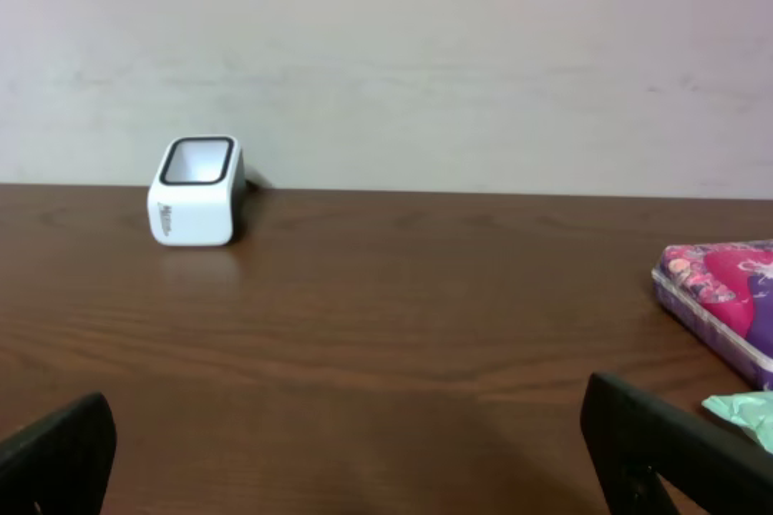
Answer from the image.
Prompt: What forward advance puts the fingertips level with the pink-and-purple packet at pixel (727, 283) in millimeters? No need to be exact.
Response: 222 millimeters.

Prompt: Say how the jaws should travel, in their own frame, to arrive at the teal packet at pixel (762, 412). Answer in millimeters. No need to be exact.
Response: 250 millimeters right, 126 millimeters down, 139 millimeters forward.

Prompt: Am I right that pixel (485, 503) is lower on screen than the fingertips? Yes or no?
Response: Yes.

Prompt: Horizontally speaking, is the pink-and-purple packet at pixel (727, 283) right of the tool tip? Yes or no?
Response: Yes.

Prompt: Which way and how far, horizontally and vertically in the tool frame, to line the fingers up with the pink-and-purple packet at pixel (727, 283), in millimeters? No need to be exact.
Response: 279 millimeters right, 84 millimeters down.

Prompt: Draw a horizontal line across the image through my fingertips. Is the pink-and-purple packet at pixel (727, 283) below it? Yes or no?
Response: No.

